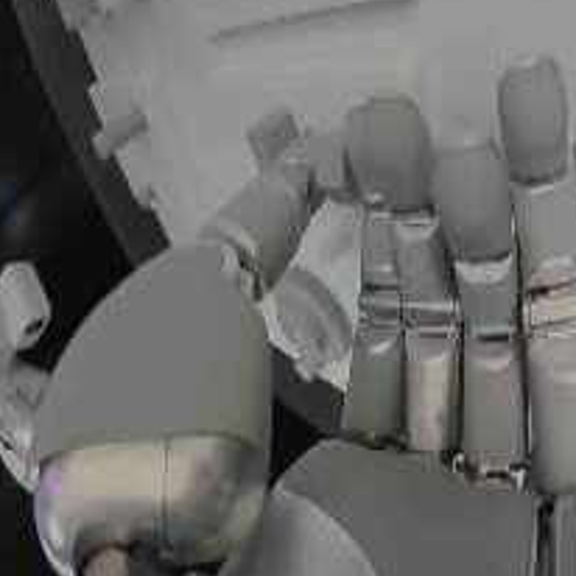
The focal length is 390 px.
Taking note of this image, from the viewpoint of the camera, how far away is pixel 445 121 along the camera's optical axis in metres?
0.108

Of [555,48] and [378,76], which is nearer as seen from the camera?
[555,48]

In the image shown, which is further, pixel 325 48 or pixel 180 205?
pixel 180 205

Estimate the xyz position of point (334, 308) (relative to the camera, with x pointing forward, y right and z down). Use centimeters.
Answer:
(21.6, 2.6, 1.0)

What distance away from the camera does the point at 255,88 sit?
150mm

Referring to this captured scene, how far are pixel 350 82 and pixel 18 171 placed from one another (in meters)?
1.284

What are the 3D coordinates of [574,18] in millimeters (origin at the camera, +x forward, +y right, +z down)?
(65, 70, -52)

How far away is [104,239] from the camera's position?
1294 millimetres

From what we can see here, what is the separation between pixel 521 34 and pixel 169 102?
20.2 cm

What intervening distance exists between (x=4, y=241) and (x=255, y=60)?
130.9cm

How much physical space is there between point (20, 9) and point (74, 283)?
101.6 centimetres

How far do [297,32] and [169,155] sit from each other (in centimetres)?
14.7

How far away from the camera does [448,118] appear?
107 mm

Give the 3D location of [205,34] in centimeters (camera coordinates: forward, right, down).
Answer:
(15.3, -3.9, -8.9)

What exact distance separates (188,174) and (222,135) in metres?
0.066

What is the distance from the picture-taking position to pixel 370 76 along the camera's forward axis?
0.357ft

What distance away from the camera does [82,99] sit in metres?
0.388

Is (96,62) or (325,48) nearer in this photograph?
(325,48)

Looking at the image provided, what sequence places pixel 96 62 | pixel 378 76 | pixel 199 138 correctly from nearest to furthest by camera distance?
1. pixel 378 76
2. pixel 199 138
3. pixel 96 62

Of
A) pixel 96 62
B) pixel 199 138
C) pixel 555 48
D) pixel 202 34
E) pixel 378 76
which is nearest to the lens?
pixel 555 48

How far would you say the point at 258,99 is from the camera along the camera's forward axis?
154 millimetres

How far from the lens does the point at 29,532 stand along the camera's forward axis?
0.861 m

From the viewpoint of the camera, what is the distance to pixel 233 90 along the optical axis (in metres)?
0.163
